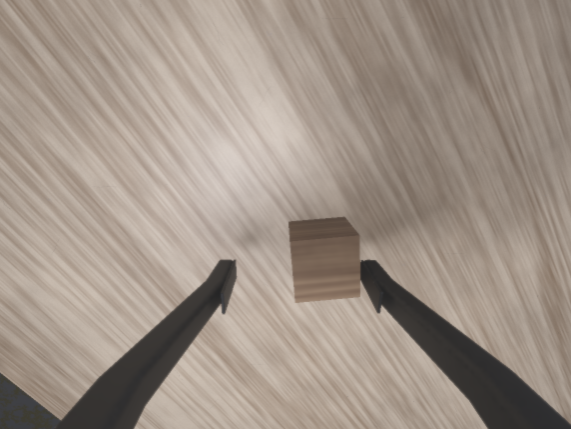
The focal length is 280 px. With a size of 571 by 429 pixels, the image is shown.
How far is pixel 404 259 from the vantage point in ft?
0.707

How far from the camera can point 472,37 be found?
177 millimetres

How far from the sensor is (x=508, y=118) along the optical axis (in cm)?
18.9

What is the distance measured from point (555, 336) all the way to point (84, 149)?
1.335 ft

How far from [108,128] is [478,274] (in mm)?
294

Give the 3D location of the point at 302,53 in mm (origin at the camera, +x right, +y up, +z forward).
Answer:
(11, 101, 179)

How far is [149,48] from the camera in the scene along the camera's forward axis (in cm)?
17.8

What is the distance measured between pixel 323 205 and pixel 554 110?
0.170 metres

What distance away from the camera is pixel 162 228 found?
20.7cm

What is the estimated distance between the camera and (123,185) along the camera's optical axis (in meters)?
0.199

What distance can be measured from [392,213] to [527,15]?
0.146m

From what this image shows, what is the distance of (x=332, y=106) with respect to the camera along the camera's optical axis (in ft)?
0.612

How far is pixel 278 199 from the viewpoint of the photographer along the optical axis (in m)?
0.202

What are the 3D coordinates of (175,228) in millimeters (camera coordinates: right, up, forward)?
(-81, -11, 207)

